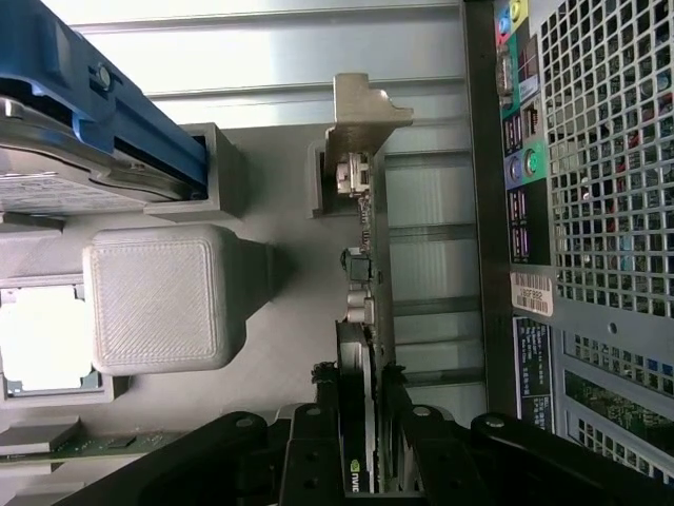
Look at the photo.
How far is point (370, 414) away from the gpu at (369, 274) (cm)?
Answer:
I get 4.8 centimetres.
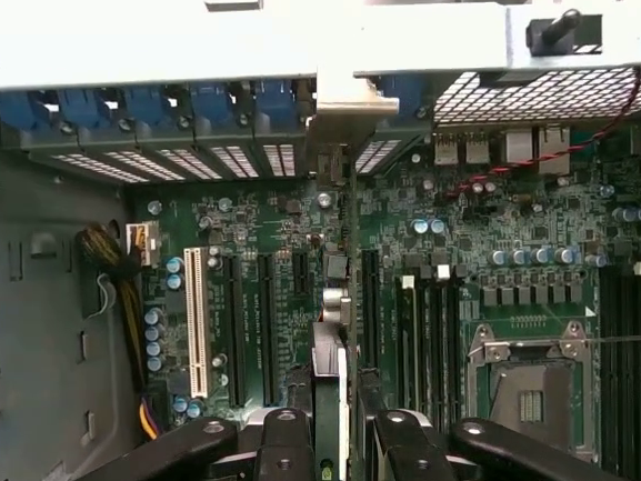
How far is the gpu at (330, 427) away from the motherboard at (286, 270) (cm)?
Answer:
I get 13.4 centimetres.
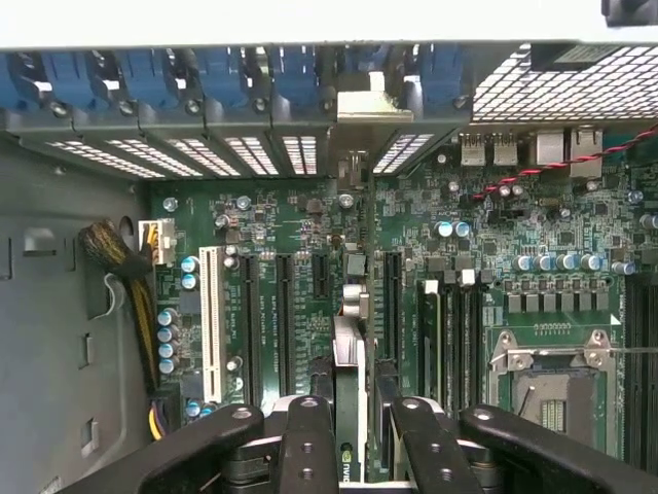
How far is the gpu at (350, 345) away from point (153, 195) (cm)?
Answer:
I get 15.2 centimetres.
